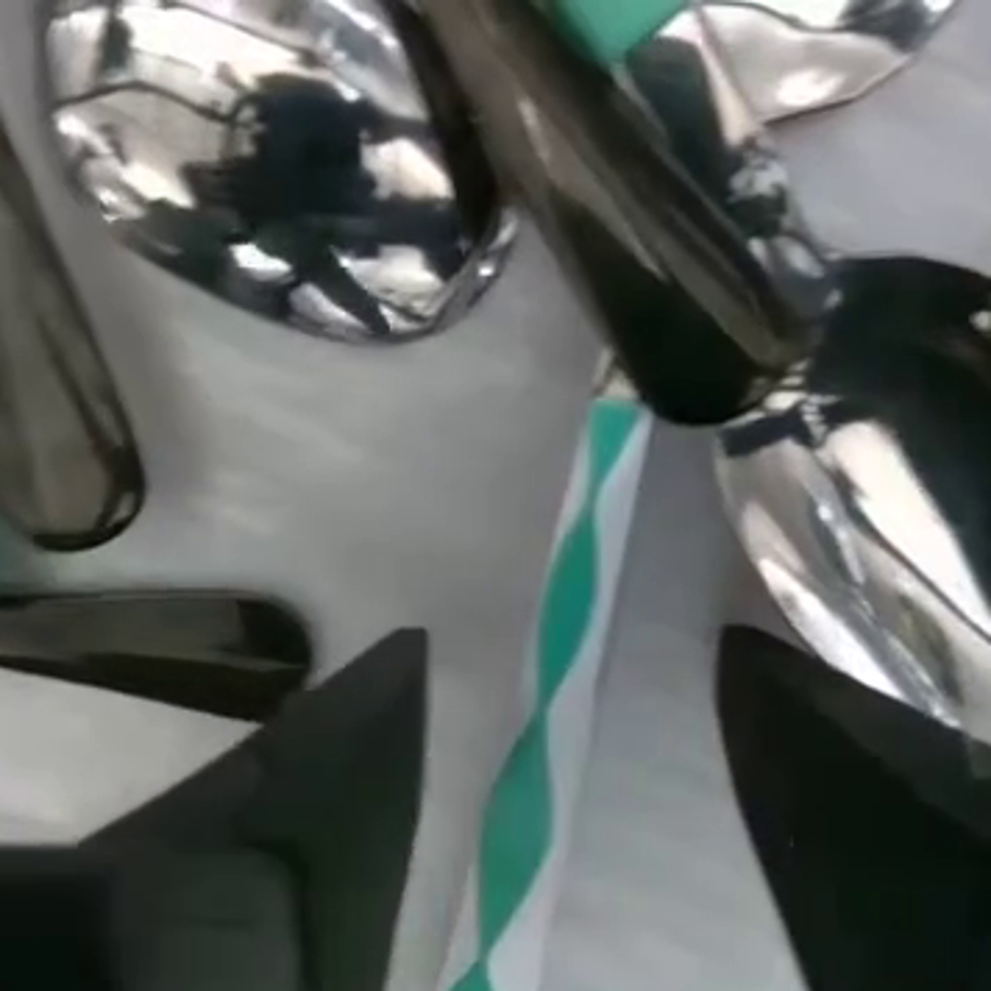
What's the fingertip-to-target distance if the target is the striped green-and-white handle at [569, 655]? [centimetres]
0.3 cm.

